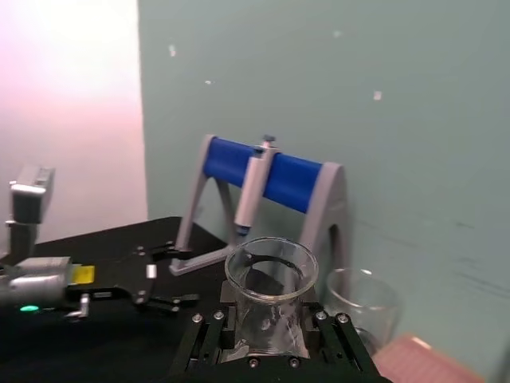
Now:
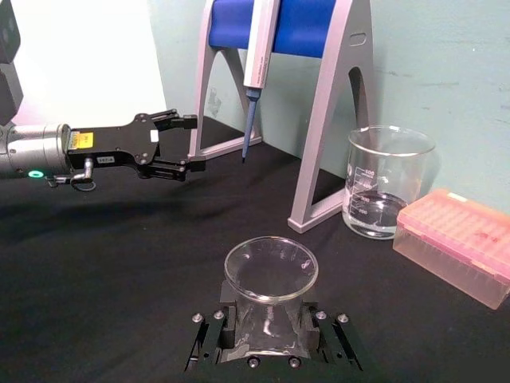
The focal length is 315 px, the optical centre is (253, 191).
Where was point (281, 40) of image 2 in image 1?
[271, 190]
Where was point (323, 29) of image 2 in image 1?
[306, 190]
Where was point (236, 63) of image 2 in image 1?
[225, 188]
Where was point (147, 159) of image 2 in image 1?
[144, 297]
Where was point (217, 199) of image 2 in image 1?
hidden
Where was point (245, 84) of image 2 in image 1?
[237, 221]
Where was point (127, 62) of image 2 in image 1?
[116, 159]
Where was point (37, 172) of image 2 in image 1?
[31, 307]
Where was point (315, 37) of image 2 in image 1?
[300, 196]
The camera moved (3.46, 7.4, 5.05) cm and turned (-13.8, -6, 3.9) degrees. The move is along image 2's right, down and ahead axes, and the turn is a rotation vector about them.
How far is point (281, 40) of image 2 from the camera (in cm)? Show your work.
In image 1: (271, 190)
Lens distortion: small
Corrected for the turn = (271, 190) rotated by (13.8, 6, -3.9) degrees = (303, 110)
Shift in y = 110 - 40 = 70 px
Pixels from centre = 110 - 191 = -81 px
Depth = (focal length × move down - pixels from centre × move ahead) / shift = (315 × 7.4 - (-81) × 5.05) / 70 = (2331 - (-409.05)) / 70 = 2740.05 / 70 = 39.1 cm
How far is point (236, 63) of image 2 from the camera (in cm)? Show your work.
In image 1: (225, 188)
Lens distortion: small
Corrected for the turn = (225, 188) rotated by (13.8, 6, -3.9) degrees = (255, 111)
Shift in y = 111 - 63 = 48 px
Pixels from centre = 111 - 191 = -80 px
Depth = (focal length × move down - pixels from centre × move ahead) / shift = (315 × 7.4 - (-80) × 5.05) / 48 = (2331 - (-404)) / 48 = 2735 / 48 = 57.0 cm
